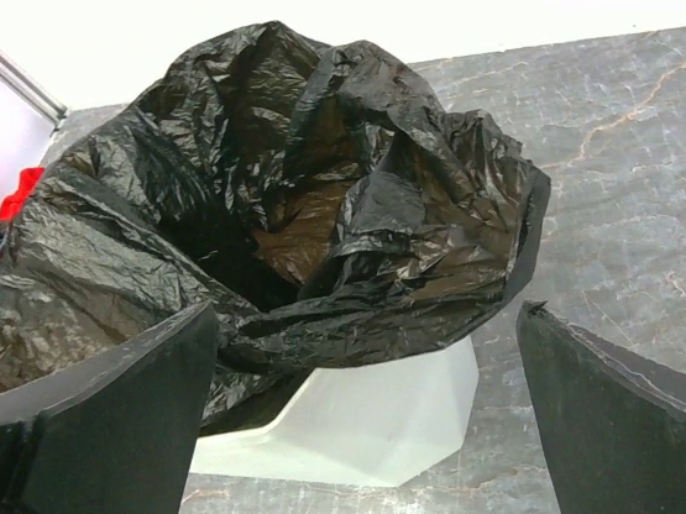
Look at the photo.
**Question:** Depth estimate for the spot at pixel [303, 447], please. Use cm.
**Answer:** ~20.4 cm

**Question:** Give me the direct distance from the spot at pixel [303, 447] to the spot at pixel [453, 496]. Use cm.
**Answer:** ~25.5 cm

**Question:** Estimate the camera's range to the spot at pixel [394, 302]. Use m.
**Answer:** ~0.170 m

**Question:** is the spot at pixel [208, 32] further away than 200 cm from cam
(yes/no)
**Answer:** no

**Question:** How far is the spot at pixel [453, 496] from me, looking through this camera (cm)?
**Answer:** ~41.0 cm

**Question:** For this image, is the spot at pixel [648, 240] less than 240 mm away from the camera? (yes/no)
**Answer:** no

